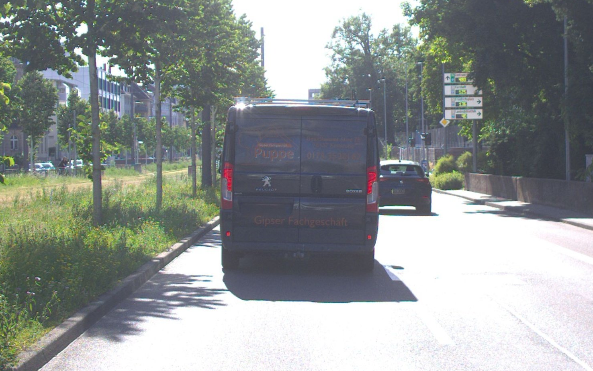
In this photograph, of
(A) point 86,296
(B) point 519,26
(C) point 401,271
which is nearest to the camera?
(A) point 86,296

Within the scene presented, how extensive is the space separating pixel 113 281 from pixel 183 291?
1376 mm

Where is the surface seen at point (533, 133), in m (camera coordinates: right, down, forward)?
(9.09, -1.97, 52.66)

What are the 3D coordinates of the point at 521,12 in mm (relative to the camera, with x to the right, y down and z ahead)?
(7071, -5386, 43098)

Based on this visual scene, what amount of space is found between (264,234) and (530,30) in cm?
2813

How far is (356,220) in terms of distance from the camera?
16832mm

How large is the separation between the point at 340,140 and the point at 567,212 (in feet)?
66.0

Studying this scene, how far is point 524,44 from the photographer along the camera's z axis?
149 feet

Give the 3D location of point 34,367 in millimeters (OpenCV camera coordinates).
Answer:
(-1745, 1207, 9199)

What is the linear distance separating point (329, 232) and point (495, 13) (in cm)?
2852

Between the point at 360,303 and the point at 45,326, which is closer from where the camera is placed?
the point at 45,326

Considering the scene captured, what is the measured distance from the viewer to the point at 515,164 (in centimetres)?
5718

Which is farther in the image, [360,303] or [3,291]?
[360,303]

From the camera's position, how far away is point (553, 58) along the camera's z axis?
50209 mm

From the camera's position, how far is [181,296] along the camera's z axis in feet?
48.3

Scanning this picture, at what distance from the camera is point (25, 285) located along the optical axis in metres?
12.0

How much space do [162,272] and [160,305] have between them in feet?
9.14

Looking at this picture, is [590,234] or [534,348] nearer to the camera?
[534,348]

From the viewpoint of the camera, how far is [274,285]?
16096mm

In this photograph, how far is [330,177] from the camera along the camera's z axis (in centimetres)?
1689

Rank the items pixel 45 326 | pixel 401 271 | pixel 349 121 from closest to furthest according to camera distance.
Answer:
pixel 45 326
pixel 349 121
pixel 401 271

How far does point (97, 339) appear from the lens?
11364 millimetres

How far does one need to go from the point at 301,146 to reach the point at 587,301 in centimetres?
406
